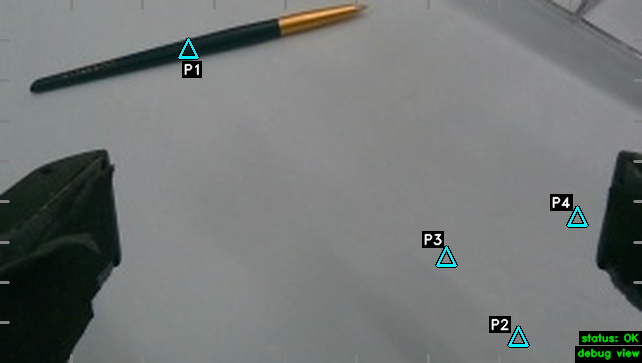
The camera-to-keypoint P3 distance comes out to 178 mm.
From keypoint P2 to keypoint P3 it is 33 mm.
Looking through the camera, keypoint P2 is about 167 mm away.
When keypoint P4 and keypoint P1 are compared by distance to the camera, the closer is keypoint P4.
